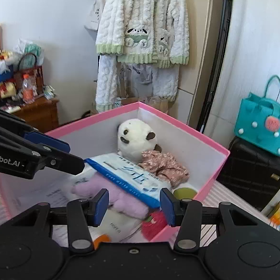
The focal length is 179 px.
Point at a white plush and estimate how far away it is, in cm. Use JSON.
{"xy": [135, 137], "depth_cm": 30.6}
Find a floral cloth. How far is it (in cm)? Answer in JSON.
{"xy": [162, 165], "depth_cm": 30.6}
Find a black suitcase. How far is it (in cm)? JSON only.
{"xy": [256, 178], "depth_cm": 71.9}
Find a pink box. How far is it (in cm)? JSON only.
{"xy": [184, 128], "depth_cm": 29.9}
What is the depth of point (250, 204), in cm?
78.7
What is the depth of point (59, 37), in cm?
102.5
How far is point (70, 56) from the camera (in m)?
1.179
